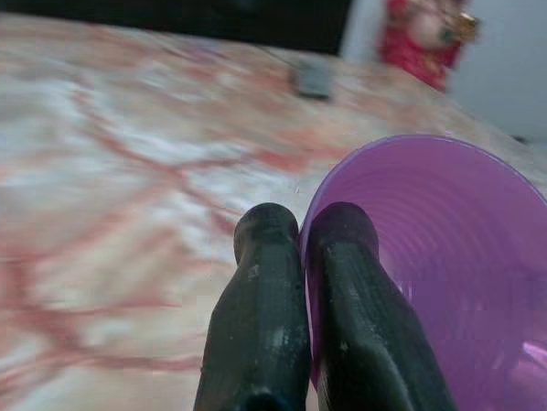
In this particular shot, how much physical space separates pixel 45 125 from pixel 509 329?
42.6 cm

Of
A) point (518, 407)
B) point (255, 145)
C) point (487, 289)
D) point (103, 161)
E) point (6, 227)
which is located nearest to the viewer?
point (518, 407)

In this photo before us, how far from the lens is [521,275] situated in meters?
0.110

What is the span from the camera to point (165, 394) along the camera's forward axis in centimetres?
19.0

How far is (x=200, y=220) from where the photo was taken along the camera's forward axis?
30.5 centimetres

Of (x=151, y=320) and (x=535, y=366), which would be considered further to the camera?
(x=151, y=320)

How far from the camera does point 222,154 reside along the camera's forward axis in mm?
398

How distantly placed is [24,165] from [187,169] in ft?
0.460

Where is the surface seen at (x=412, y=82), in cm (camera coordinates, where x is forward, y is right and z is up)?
(84.9, 31.8, 28.3)

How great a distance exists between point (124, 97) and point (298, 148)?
0.760ft

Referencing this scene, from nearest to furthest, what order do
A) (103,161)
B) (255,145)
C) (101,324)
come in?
(101,324) → (103,161) → (255,145)

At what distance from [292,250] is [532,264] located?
7.7 cm

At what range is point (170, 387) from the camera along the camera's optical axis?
194 mm

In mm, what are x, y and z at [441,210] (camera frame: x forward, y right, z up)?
(125, 57, -2)

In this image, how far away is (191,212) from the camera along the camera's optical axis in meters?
0.310

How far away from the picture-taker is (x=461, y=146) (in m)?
0.099

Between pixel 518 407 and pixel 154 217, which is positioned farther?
pixel 154 217

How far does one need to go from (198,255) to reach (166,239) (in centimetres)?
2.9

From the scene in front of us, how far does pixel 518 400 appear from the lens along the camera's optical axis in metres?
0.099

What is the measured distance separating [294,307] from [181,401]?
0.161 metres

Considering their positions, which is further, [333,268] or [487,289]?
[487,289]

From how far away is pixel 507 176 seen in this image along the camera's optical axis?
101mm

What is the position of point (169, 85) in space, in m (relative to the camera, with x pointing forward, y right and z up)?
(0.526, -0.150, 0.172)
